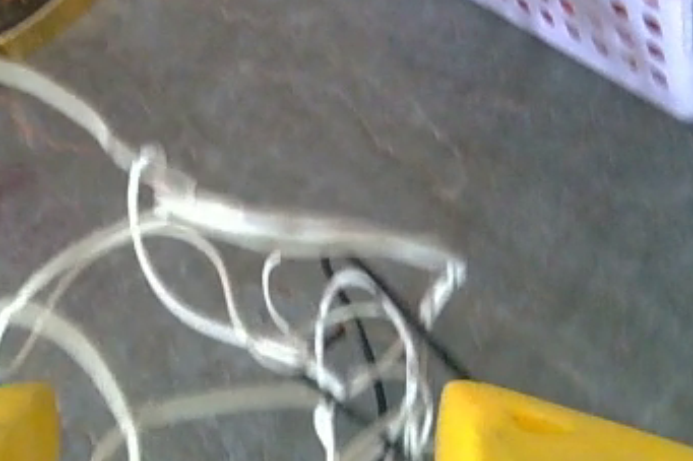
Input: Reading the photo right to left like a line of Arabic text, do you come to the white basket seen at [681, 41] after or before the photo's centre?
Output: Before.
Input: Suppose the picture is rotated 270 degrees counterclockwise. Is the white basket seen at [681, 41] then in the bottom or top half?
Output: Bottom.
